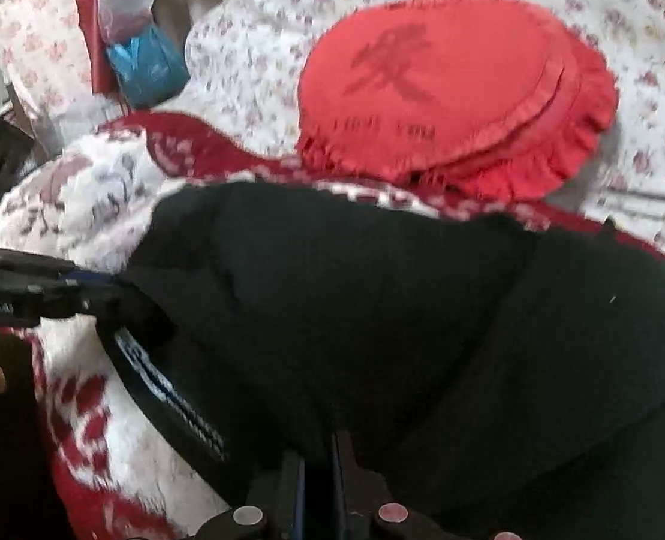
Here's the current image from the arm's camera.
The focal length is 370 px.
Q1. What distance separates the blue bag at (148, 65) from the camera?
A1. About 90.6cm from the camera.

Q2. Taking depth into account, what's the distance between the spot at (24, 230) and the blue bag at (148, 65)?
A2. Estimated: 73.3cm.

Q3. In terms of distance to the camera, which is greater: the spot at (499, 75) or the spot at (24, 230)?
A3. I'd go with the spot at (24, 230).

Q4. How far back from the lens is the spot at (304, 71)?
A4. I'd estimate 45.8cm.

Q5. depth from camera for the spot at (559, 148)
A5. Roughly 31.0cm.

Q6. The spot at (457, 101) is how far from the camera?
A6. Maybe 33.5cm.

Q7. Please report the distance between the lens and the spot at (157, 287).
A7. About 15.7cm.

